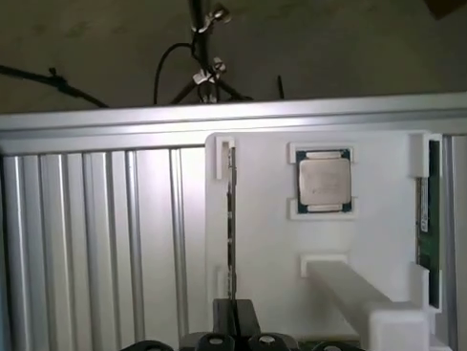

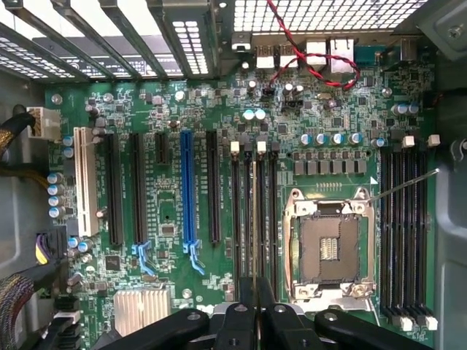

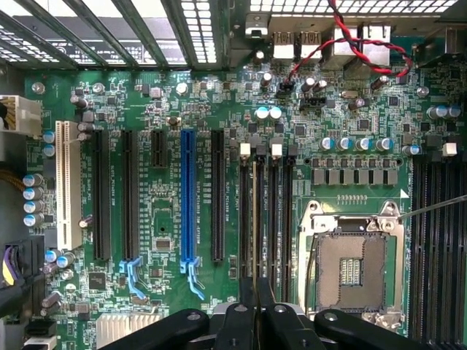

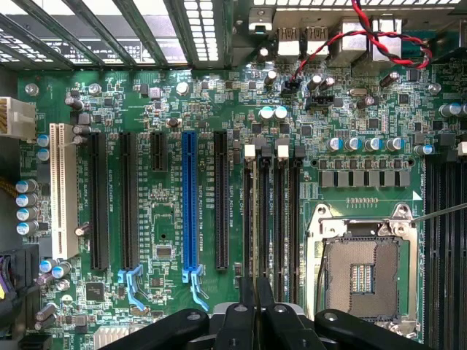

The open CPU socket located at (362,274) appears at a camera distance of 8 inches.
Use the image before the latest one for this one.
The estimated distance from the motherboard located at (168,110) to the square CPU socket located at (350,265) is 7 inches.
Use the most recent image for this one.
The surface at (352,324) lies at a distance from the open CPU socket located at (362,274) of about 4 inches.
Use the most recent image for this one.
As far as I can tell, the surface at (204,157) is 8 inches from the camera.
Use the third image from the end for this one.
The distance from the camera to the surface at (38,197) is 9 inches.
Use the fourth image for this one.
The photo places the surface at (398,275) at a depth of 8 inches.
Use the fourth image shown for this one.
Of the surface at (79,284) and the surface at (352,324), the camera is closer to the surface at (352,324).
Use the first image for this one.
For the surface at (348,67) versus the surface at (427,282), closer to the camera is the surface at (427,282).
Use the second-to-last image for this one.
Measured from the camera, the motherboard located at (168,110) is 8 inches away.
